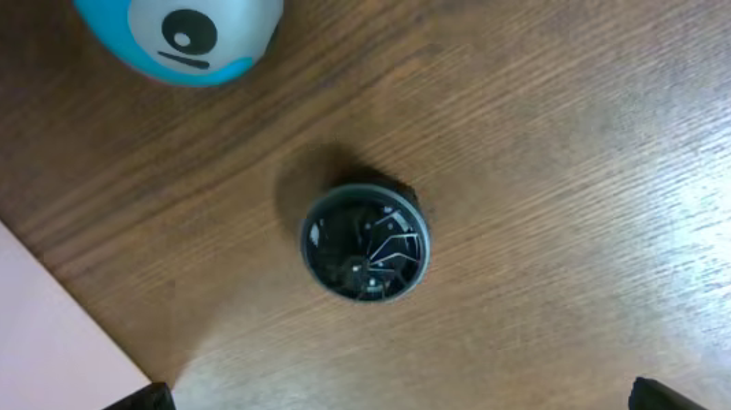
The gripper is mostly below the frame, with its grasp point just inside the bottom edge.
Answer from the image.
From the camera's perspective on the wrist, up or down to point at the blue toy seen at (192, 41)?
up
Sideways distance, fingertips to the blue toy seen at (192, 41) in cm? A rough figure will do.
left 5
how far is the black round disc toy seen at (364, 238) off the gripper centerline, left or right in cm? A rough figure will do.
left 1
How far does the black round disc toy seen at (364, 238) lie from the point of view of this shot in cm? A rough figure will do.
17
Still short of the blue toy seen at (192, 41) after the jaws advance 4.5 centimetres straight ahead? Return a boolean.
true
